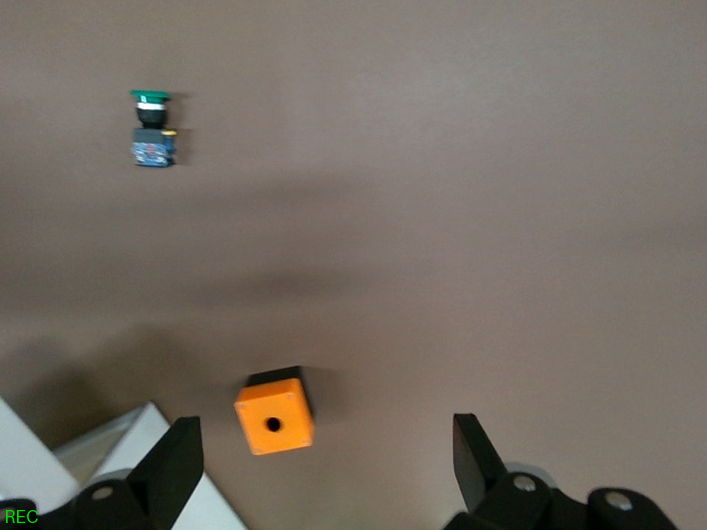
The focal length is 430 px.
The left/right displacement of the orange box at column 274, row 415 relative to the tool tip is 8.3cm to the left.
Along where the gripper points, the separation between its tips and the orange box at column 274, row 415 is 33.0cm.
